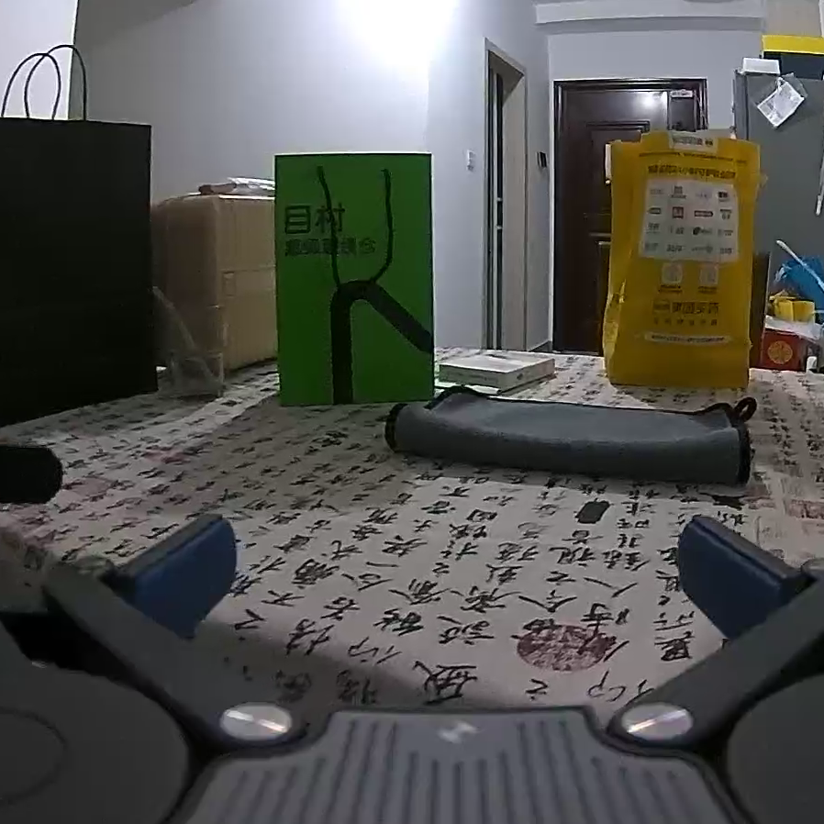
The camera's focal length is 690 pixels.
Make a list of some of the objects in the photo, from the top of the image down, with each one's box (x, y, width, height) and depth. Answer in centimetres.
- yellow plastic bag: [603, 131, 157, 258], 78.3 cm
- cardboard box: [275, 154, 159, 251], 71.6 cm
- cardboard box: [152, 189, 125, 182], 79.4 cm
- cardboard box: [758, 324, 52, 47], 212.2 cm
- white book: [438, 351, 117, 40], 80.2 cm
- gray rolled fabric pouch: [386, 386, 371, 98], 48.5 cm

